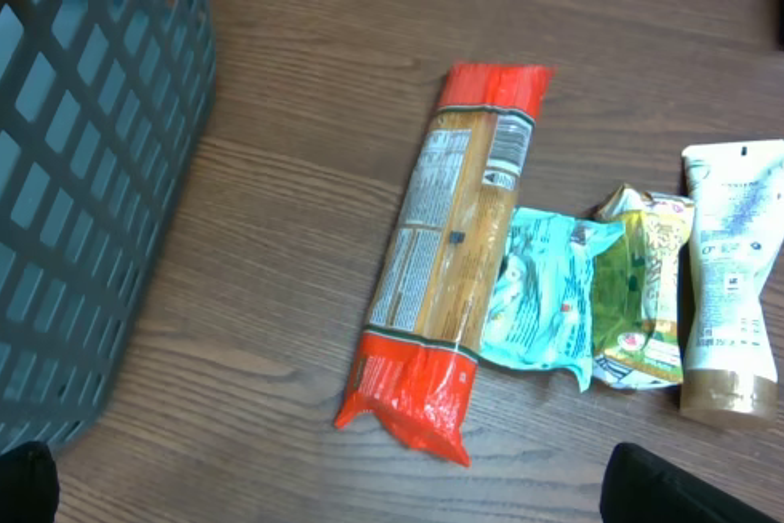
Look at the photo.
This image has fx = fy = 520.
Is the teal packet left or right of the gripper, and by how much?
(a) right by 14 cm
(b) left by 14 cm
a
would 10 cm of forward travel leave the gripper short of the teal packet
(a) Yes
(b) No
a
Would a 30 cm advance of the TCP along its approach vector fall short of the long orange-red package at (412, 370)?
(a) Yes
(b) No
b
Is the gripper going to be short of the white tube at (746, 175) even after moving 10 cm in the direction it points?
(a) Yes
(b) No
a
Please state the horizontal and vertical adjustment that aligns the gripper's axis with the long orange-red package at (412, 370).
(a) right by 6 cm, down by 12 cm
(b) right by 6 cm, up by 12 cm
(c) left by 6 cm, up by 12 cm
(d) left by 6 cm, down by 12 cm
a
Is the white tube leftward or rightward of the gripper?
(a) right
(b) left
a
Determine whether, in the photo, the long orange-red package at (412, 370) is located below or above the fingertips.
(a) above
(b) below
a
